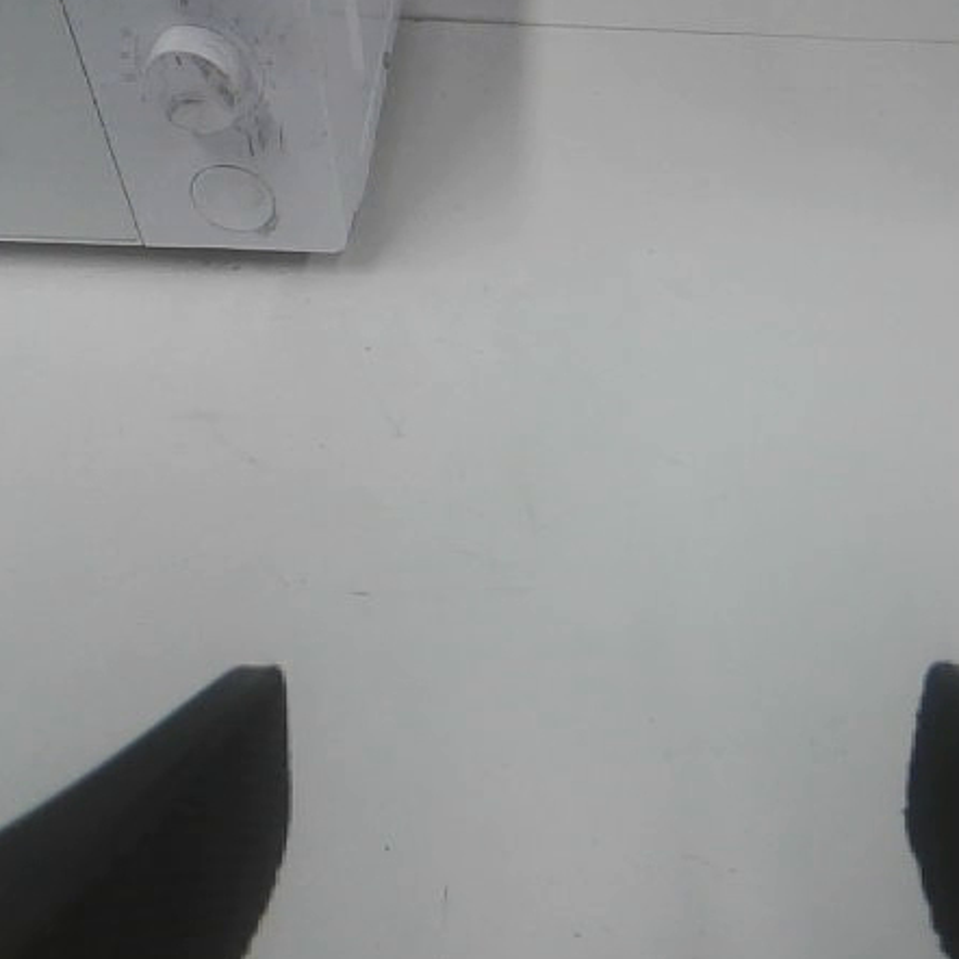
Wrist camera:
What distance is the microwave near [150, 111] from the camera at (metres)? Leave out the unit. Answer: 0.449
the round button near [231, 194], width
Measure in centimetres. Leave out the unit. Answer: 3.6
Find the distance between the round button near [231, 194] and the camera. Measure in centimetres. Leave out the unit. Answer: 48.1
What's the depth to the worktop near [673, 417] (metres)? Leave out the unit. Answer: 0.473
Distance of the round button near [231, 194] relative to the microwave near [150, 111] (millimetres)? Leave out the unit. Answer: 46
